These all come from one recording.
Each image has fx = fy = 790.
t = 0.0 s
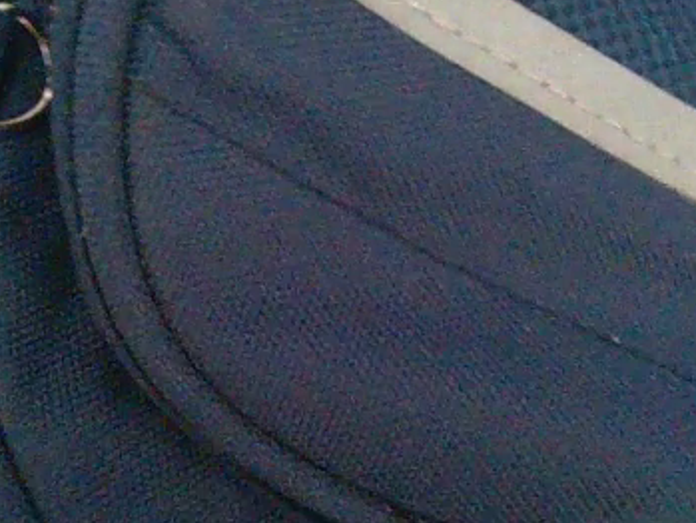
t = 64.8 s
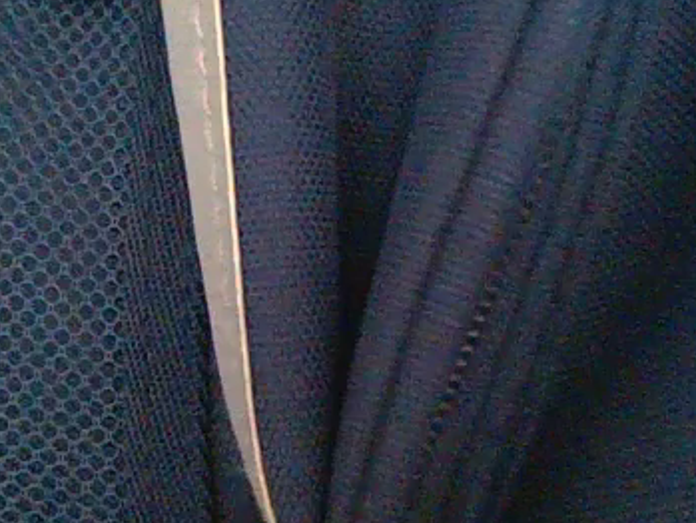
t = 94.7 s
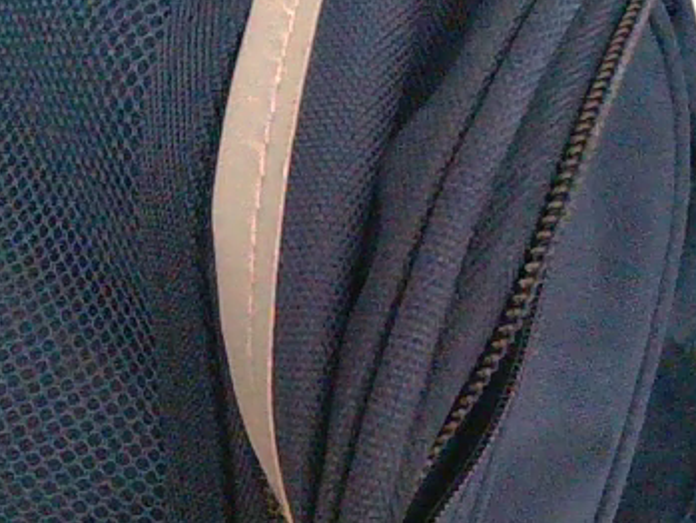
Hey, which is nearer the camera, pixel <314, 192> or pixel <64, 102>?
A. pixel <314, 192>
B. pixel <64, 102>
A
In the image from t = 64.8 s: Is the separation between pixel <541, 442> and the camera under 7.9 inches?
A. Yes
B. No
A
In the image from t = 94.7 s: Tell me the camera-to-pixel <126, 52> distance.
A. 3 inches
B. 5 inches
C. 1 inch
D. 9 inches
B
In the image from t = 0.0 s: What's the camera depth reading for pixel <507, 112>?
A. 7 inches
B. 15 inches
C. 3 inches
C
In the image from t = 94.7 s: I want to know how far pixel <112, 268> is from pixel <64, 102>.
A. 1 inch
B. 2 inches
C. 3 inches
A
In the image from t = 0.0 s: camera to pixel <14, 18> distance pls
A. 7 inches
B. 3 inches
B
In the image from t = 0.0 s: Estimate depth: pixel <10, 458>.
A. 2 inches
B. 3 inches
B
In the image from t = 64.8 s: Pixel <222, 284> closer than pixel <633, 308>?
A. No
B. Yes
B
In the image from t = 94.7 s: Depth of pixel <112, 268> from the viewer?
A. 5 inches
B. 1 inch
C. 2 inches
A
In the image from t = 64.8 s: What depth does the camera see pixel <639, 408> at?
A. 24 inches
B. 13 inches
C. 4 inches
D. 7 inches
C
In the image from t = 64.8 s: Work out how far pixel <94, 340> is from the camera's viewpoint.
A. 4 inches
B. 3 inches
A
